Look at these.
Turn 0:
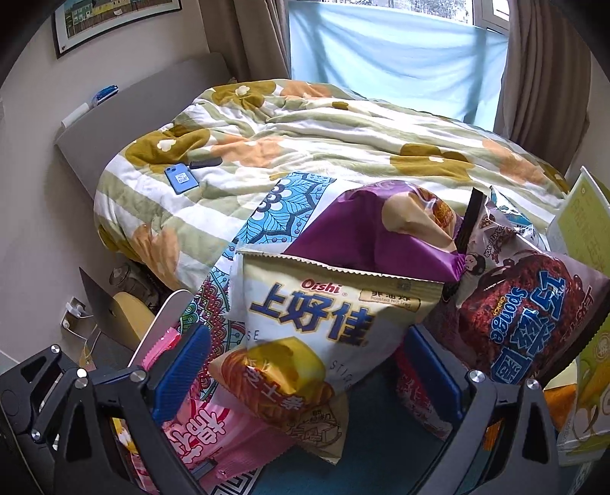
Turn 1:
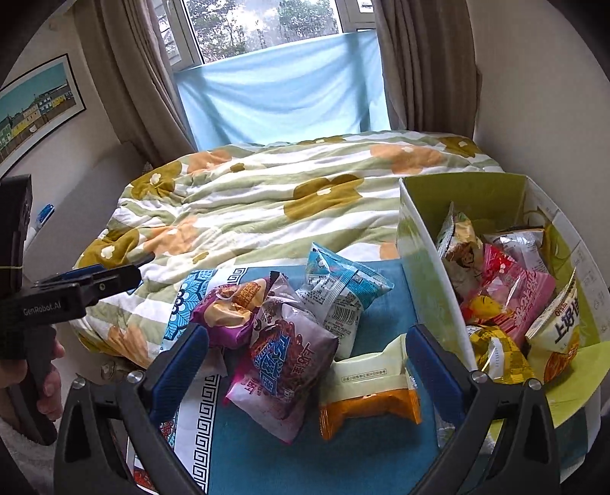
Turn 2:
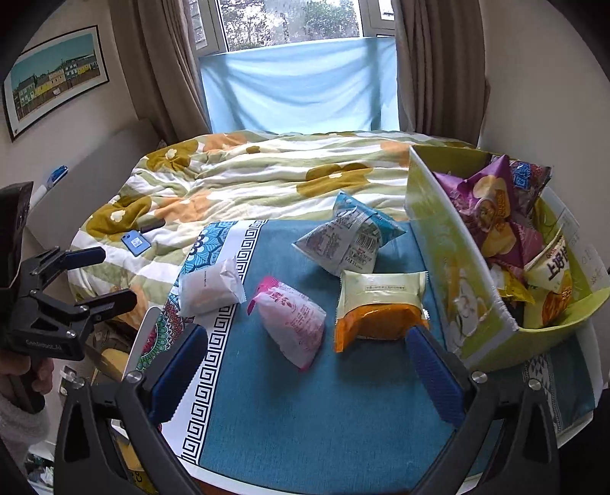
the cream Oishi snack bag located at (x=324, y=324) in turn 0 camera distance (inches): 4.0
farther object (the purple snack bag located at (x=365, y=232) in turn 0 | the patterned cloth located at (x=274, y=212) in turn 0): patterned cloth
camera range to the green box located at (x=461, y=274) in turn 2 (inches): 7.0
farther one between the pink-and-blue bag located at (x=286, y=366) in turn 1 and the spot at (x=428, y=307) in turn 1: spot at (x=428, y=307) in turn 1
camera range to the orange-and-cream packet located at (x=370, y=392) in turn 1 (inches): 6.9
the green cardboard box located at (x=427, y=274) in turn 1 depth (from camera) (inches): 7.8
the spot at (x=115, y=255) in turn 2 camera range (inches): 25.1
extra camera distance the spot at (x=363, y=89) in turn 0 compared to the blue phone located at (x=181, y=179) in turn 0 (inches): 16.6
